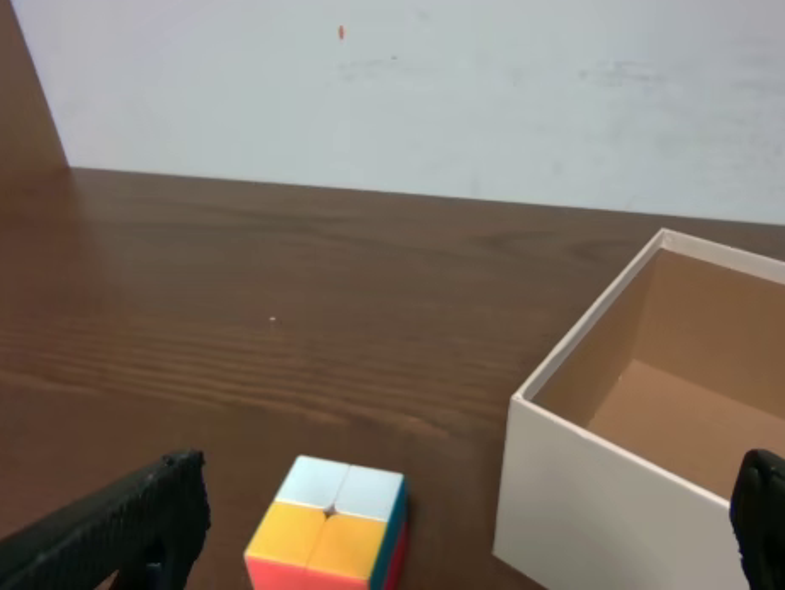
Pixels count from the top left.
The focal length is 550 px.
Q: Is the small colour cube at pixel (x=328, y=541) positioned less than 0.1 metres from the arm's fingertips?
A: no
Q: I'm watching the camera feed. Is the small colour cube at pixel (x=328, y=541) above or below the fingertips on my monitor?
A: below
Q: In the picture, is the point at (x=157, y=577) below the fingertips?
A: yes
